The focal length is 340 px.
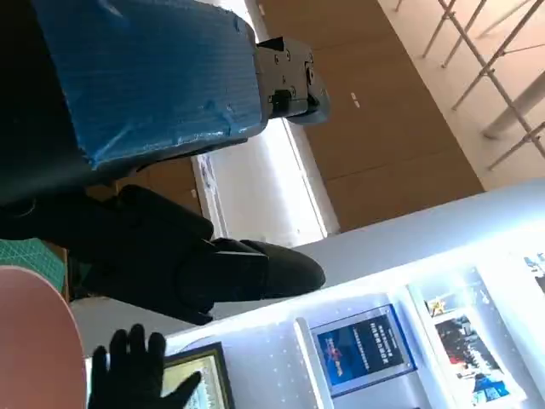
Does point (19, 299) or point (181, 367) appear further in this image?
point (181, 367)

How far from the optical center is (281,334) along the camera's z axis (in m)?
1.124

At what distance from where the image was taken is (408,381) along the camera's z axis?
3.374 ft

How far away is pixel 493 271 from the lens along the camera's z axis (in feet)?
3.685

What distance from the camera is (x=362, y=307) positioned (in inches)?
43.81

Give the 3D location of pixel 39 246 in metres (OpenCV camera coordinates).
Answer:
(-0.352, 0.061, 0.503)

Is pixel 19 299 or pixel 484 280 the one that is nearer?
pixel 19 299

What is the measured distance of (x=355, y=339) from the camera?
1071 millimetres

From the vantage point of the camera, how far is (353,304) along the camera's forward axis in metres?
1.118

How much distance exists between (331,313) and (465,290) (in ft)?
1.497

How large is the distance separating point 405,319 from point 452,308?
0.159 meters

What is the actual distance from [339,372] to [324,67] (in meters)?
1.742

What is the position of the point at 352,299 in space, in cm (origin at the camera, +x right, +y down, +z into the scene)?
(27.5, 31.3, 112.4)

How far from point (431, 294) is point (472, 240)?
0.716ft

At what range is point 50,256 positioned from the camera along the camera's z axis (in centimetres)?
52.5

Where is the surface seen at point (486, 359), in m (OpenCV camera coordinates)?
(0.668, 0.473, 1.026)

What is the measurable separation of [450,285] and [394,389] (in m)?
0.385

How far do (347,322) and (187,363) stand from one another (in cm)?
52.4

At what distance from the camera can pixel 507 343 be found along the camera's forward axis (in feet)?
3.422

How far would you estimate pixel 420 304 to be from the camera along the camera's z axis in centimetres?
109.7
